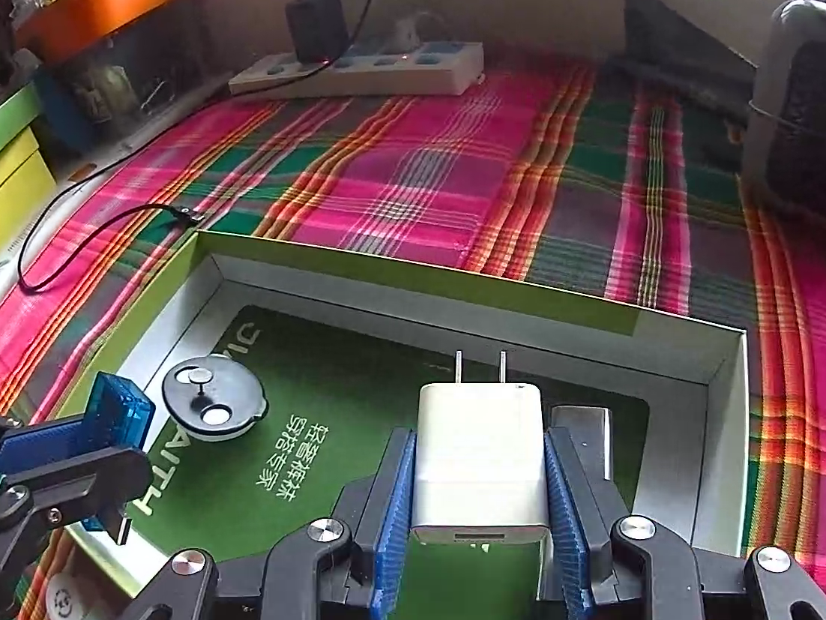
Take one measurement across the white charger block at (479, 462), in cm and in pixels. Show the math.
Real span ≈ 3.1 cm
Edge pixels: (415, 462), (543, 462)
Span in the image = 543 - 415 = 128 px
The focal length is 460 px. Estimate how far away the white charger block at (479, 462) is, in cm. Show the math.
Distance from the camera = focal length * real span / span in the image = 460 * 3.1 / 128 = 11.1 cm
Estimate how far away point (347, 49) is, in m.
0.377
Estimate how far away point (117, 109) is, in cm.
38.8
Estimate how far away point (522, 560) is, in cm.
13.1
